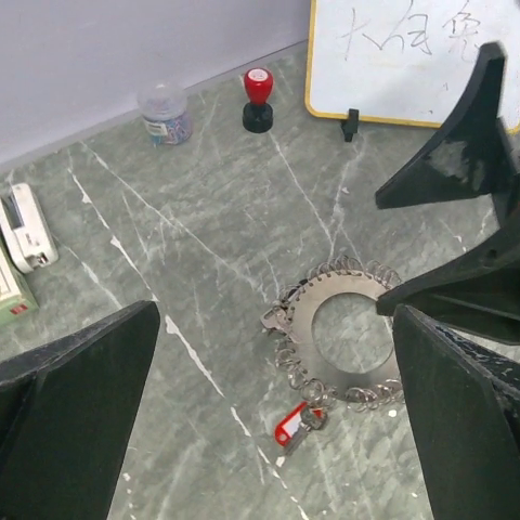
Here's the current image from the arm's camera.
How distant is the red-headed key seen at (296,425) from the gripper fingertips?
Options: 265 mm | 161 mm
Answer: 265 mm
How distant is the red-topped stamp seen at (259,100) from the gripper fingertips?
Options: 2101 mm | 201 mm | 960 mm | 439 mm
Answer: 439 mm
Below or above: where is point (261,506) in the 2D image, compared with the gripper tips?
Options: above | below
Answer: below
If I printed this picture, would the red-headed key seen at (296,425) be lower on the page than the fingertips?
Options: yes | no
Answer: yes
